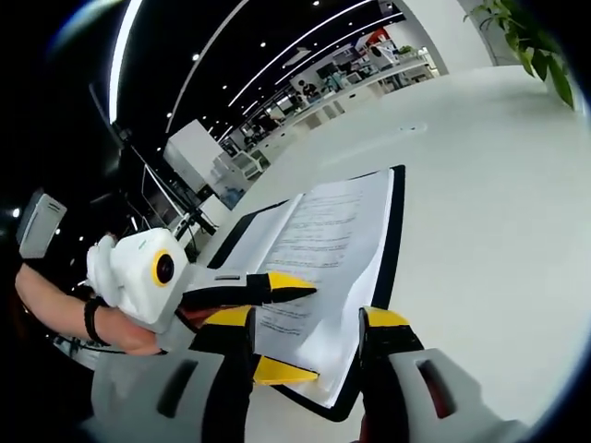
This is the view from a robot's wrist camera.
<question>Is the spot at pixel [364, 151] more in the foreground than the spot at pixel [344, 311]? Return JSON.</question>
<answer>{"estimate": false}</answer>
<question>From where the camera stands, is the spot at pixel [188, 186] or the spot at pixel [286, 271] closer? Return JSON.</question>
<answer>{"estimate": "spot at pixel [286, 271]"}</answer>
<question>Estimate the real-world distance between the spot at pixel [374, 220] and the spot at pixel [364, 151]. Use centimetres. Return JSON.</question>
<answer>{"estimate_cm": 22.9}</answer>
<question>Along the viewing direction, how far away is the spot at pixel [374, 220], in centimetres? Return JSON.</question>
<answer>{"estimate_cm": 21.6}</answer>
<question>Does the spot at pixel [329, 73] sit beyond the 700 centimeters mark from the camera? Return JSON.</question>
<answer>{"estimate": false}</answer>
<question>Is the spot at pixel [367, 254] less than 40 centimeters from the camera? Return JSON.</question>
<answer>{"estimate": true}</answer>
